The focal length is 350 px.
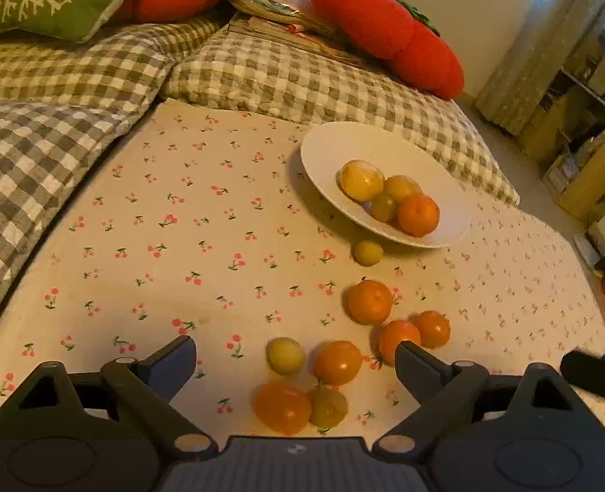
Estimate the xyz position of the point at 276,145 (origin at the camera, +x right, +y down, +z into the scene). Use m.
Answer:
(-0.032, -0.125, 0.418)

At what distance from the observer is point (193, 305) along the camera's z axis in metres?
0.256

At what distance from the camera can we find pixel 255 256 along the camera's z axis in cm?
30.5

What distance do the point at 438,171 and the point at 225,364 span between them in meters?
0.358

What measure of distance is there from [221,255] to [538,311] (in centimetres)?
41.2

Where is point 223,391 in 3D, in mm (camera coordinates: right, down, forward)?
(-54, 100, 220)

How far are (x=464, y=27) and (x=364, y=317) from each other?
8.030 feet

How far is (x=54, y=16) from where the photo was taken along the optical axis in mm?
298

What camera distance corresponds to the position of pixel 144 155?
1.138 ft

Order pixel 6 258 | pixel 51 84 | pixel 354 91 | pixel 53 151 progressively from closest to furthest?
pixel 6 258
pixel 53 151
pixel 51 84
pixel 354 91

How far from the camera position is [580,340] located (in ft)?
1.254

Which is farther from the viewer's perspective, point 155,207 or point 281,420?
point 155,207

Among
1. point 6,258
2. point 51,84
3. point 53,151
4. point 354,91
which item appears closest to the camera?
point 6,258

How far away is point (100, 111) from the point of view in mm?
320

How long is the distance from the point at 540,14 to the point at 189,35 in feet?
7.753

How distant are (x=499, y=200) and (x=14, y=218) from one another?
658 mm

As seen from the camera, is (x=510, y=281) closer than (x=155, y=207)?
No

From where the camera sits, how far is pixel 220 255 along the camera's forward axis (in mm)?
294

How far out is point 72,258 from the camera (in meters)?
0.244

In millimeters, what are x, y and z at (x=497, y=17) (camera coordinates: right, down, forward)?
(1345, -1585, 1716)

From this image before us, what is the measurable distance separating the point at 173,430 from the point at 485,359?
0.334m

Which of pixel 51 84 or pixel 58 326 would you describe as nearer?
pixel 58 326

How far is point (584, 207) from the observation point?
161.0 cm
